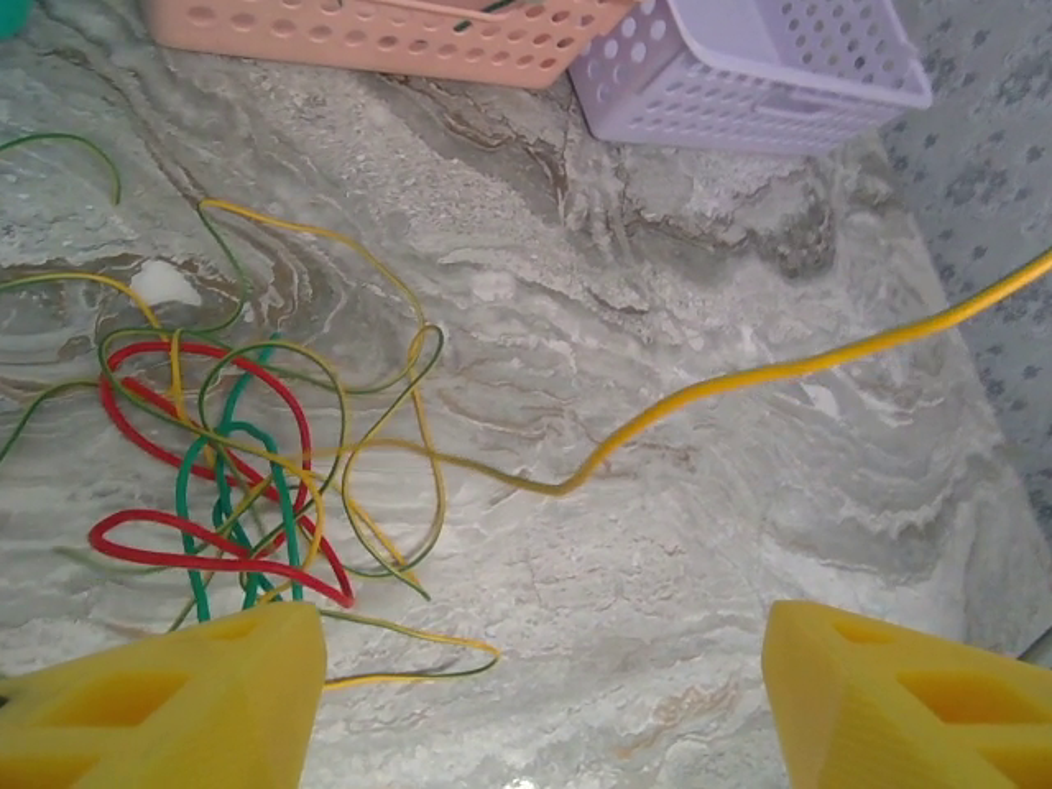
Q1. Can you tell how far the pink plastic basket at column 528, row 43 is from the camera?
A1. 301mm

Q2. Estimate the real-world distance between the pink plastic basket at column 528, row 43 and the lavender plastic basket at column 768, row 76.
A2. 121mm

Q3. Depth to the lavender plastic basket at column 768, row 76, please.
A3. 320mm

